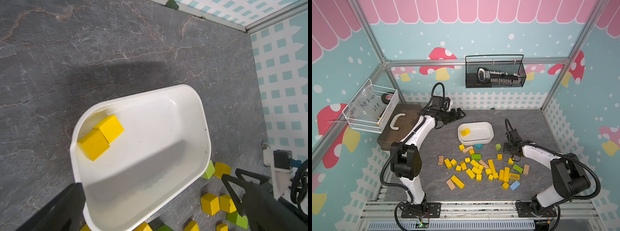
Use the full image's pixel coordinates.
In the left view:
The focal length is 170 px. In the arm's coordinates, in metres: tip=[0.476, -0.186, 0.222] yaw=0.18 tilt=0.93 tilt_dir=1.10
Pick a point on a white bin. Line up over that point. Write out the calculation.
White bin: at (196, 118)
Where the gripper would land: (77, 160)
Error right in the image ≈ 0.210 m
Error up in the image ≈ 0.066 m
Image right, in the arm's axes = (cos(yaw), sin(yaw)) = (cos(0.18), sin(0.18)) = (0.984, 0.179)
Image up, in the arm's axes = (-sin(yaw), cos(yaw)) = (-0.179, 0.984)
Move = error right · image right + error up · image up = 0.210 · (0.984, 0.179) + 0.066 · (-0.179, 0.984) = (0.195, 0.103) m
New position = tip + move = (0.476, -0.186) + (0.195, 0.103) = (0.671, -0.083) m
Distance to move = √(0.195² + 0.103²) = 0.221 m
Lined up already (within 0.02 m)? 0.221 ≥ 0.02, so no
